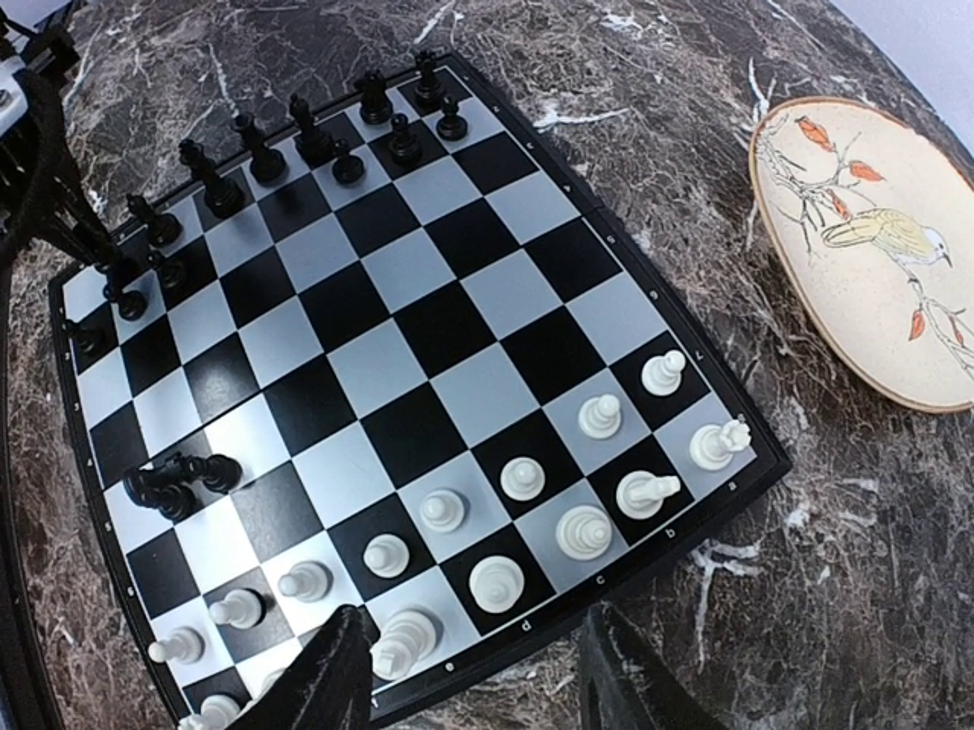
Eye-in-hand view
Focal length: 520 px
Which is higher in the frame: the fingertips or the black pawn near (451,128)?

the black pawn near (451,128)

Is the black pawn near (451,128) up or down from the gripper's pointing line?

up

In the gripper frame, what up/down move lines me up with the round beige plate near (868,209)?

up: 0.069 metres

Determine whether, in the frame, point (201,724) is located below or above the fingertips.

below

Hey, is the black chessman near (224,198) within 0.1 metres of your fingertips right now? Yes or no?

no

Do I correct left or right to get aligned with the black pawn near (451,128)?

left

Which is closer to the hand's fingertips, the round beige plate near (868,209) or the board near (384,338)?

board

